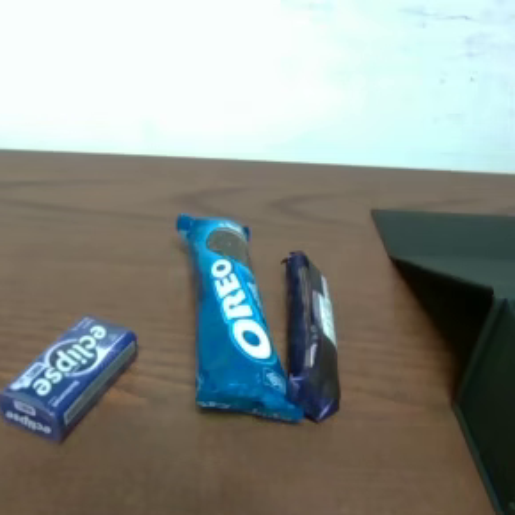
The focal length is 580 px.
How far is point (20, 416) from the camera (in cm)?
30.1
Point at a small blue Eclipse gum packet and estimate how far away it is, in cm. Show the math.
Pixel: (55, 391)
Edge pixels: (21, 427), (121, 326)
Apparent size = sqrt((121 - 21)**2 + (427 - 326)**2) = 142 px
True size ~ 7.9 cm
Distance from the camera = focal length * true size / apparent size = 580 * 7.9 / 142 = 32.3 cm
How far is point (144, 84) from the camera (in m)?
0.58
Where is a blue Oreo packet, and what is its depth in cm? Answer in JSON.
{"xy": [242, 380], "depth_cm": 30.0}
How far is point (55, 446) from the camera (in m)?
0.30
